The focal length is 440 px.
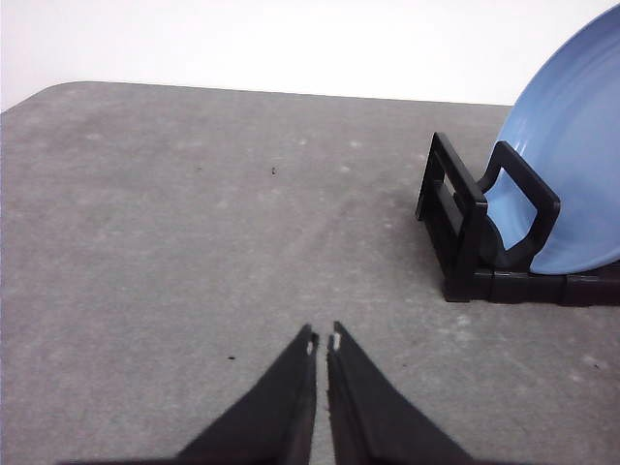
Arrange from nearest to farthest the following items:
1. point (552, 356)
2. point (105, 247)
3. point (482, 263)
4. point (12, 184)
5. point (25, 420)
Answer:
1. point (25, 420)
2. point (552, 356)
3. point (482, 263)
4. point (105, 247)
5. point (12, 184)

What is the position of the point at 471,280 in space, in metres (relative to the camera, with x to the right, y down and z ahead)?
(0.103, 0.034, 0.306)

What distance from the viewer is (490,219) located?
359 millimetres

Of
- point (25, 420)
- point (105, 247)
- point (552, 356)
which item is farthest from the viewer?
point (105, 247)

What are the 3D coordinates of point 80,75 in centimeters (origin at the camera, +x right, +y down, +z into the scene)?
(-38.4, -25.0, 70.4)

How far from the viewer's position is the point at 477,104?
722 mm

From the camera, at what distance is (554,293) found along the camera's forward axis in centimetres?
31.1

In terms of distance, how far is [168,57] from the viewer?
27.09 inches

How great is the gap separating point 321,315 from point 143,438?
4.90 inches

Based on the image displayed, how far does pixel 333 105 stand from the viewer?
26.73 inches

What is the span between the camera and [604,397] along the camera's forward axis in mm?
251

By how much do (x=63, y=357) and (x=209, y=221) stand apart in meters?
0.161

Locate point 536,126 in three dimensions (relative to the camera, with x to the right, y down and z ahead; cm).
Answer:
(18.6, -9.2, 38.5)

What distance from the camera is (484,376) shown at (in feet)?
0.849

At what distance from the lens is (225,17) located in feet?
2.154

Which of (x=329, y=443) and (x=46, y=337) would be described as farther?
(x=46, y=337)

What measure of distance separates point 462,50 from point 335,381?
68.8cm

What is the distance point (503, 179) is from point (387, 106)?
35.7 centimetres

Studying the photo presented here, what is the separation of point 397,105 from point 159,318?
53.8 cm

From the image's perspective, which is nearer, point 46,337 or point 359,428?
point 359,428

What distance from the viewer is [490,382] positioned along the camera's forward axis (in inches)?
10.06

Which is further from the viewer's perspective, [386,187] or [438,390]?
[386,187]

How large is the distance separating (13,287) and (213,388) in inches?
6.57
